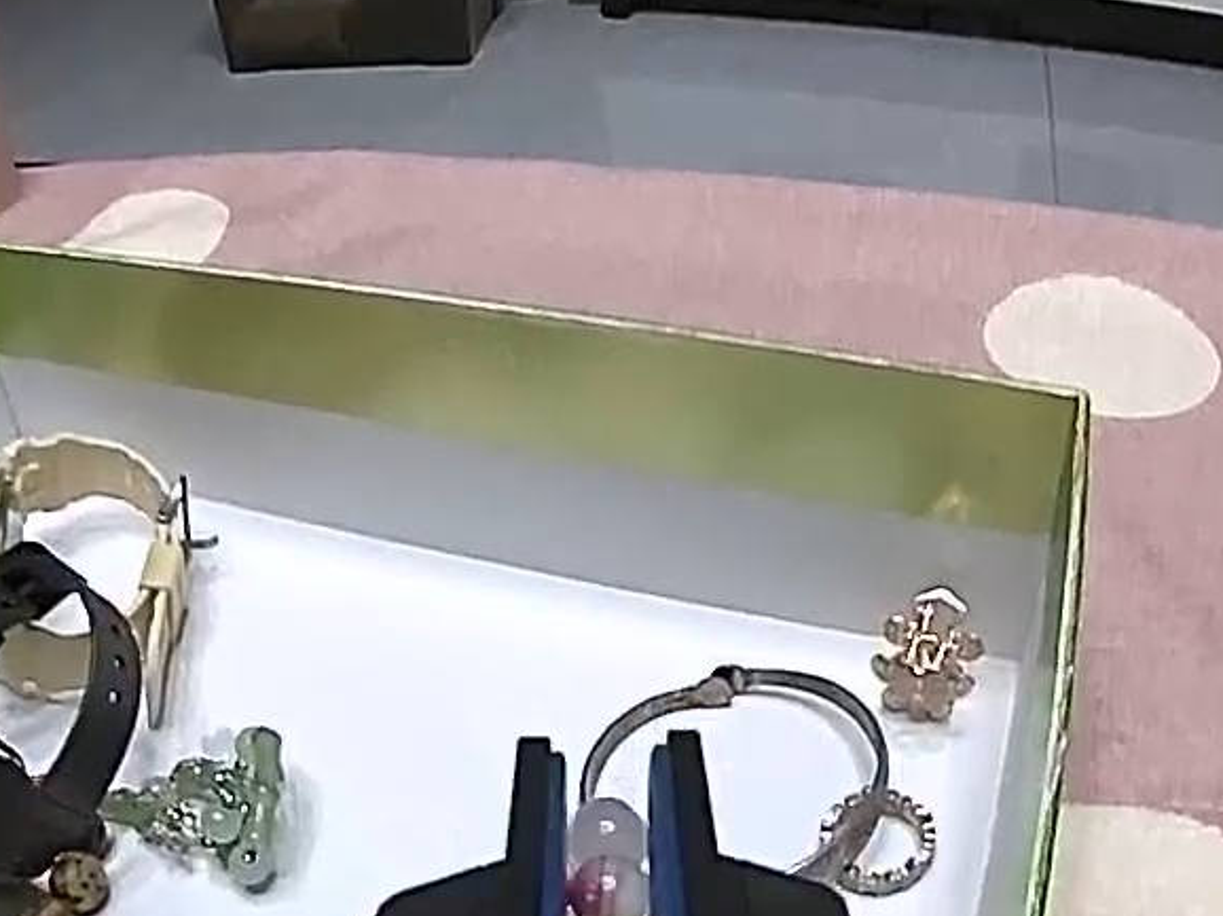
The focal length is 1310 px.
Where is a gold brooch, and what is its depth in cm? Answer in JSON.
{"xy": [932, 650], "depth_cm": 25.7}
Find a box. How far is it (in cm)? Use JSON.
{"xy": [485, 525], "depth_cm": 29.6}
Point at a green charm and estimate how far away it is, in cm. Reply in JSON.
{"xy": [214, 811], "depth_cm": 24.0}
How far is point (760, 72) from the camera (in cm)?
161.8
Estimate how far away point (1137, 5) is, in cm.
158.4
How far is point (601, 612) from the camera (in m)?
0.291
